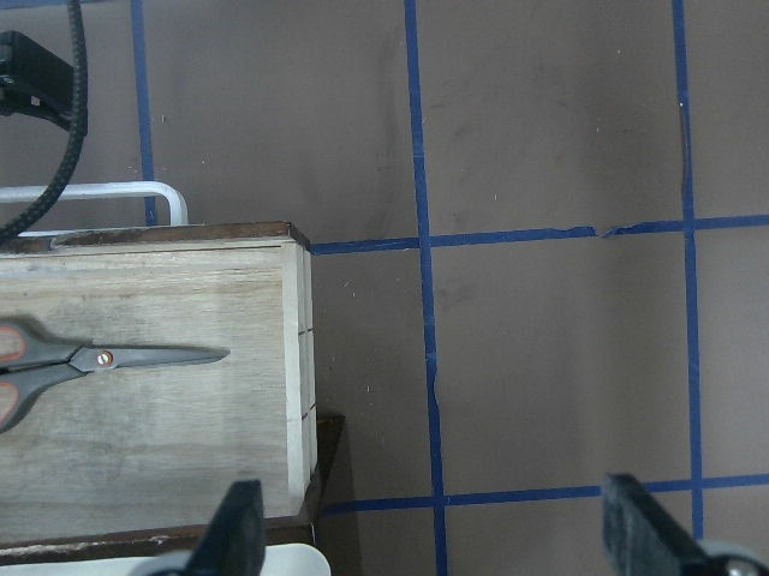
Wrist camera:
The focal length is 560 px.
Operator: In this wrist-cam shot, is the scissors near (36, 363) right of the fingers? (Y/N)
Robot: N.
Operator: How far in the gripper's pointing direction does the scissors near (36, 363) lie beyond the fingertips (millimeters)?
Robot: 217
